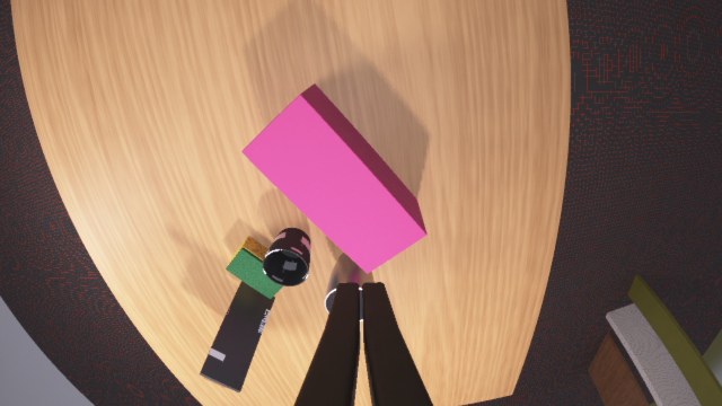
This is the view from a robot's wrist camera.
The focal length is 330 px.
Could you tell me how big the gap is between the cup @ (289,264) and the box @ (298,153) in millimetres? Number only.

67

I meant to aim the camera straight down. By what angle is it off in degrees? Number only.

27

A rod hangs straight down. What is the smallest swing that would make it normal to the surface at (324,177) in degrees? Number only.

0

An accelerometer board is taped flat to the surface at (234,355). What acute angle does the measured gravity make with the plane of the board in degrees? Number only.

14

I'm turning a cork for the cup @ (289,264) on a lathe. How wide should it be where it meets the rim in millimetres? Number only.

66

